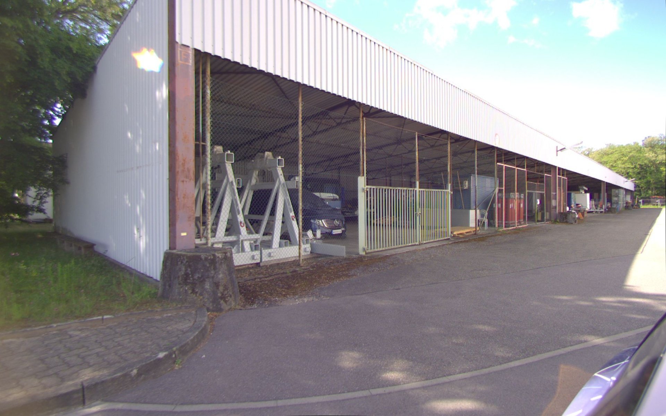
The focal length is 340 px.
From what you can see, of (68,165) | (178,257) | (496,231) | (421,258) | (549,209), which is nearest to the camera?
(178,257)

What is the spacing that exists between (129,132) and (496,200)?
18091 millimetres

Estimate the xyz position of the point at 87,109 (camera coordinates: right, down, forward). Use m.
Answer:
(-7.13, -2.71, 10.18)

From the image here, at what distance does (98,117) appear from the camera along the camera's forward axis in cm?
922

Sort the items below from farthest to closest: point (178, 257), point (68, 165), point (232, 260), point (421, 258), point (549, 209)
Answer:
point (549, 209)
point (68, 165)
point (421, 258)
point (232, 260)
point (178, 257)

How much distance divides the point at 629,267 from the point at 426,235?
5211 mm

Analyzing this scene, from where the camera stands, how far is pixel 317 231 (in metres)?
9.36

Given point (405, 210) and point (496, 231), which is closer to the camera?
point (405, 210)

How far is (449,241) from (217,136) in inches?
481

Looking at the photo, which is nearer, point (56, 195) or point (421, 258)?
point (421, 258)

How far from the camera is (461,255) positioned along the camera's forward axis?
31.0 ft

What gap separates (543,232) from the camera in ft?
52.9

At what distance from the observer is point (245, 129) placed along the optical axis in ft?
52.9

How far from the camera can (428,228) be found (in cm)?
1169

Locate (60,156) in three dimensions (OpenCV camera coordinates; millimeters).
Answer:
(-9858, -1693, 12682)

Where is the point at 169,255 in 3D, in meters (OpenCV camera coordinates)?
(-2.30, 0.71, 4.98)

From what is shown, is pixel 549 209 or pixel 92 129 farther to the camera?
pixel 549 209

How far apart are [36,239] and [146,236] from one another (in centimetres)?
1035

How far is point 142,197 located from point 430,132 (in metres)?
15.7

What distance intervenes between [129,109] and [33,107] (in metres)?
9.66

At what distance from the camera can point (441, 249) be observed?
34.4 ft

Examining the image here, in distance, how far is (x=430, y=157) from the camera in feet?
88.9

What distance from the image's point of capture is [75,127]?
37.7ft
